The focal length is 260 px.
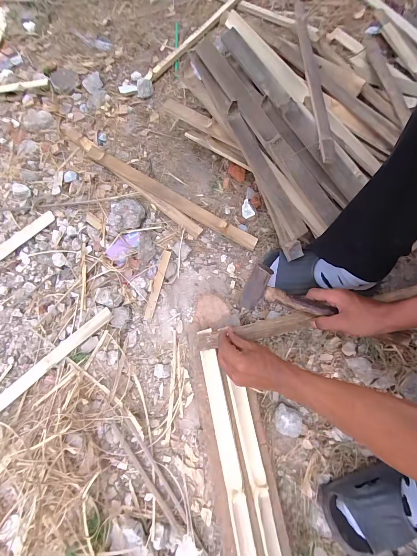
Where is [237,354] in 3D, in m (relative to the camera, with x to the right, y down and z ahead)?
(0.045, 0.119, 0.400)

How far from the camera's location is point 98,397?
52.8 cm

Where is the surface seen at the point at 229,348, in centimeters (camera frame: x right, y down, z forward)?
(3.3, 11.2, 40.7)

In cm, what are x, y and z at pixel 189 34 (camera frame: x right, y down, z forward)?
(-5.7, -71.4, 75.7)

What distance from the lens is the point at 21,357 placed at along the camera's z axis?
0.557m

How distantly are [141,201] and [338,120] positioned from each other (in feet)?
1.583

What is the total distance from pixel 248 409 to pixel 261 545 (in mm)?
192

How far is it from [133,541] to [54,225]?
658 mm

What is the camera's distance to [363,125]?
1.823 feet

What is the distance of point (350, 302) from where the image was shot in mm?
390

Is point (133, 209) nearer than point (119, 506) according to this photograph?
No

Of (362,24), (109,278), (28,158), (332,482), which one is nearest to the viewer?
(332,482)

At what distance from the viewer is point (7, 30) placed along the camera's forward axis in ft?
2.590

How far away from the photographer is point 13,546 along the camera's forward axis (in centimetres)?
45.0

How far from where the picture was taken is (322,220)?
50.0cm

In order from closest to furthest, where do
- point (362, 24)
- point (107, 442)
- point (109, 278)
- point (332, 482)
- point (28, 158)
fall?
point (332, 482) < point (107, 442) < point (109, 278) < point (28, 158) < point (362, 24)

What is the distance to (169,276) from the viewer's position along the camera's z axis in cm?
59.6

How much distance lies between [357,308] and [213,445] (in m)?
0.335

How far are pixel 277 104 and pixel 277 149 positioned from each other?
0.327ft

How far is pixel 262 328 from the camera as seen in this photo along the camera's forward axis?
503mm

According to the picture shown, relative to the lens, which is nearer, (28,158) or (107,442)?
(107,442)

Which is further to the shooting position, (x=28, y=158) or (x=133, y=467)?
(x=28, y=158)

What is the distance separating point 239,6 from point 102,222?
786 mm
